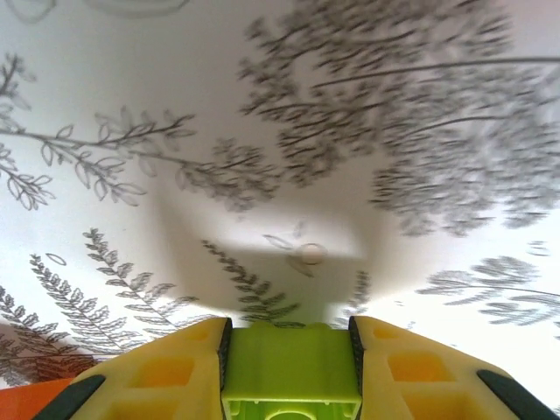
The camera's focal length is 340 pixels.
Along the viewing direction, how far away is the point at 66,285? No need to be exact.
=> 0.10 m
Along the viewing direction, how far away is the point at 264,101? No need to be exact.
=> 0.07 m
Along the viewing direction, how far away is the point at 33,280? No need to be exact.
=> 0.09 m
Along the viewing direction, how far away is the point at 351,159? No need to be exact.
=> 0.08 m
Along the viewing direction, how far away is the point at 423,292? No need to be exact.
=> 0.10 m
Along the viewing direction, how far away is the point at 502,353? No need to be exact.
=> 0.12 m
